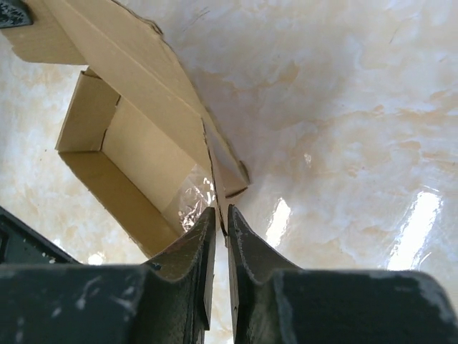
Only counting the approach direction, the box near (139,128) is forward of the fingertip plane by 15.3cm.
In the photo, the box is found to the left of the gripper.
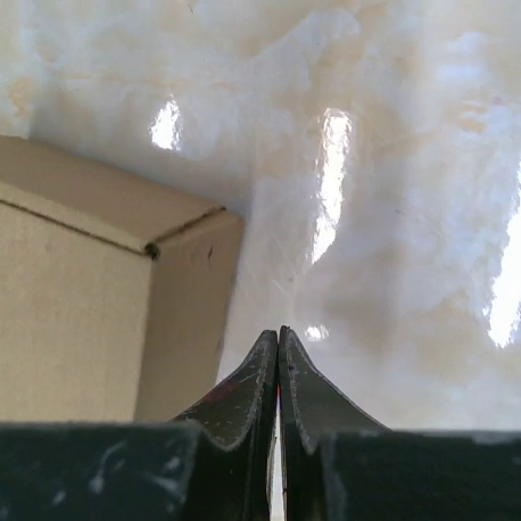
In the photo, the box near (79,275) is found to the left of the gripper.
